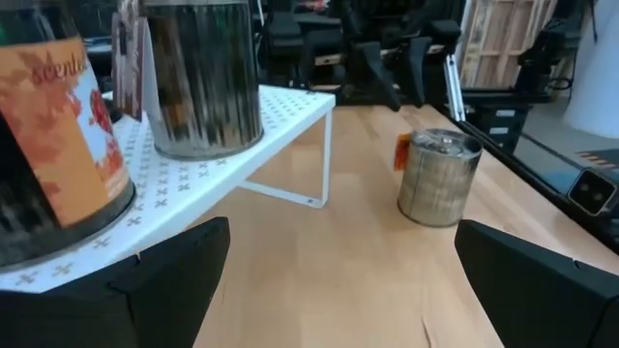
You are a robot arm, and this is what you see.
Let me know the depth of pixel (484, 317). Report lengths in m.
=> 0.27 m
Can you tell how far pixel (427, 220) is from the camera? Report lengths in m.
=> 0.37 m
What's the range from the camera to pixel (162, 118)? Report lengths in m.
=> 0.18 m
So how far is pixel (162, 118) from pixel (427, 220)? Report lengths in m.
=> 0.30 m
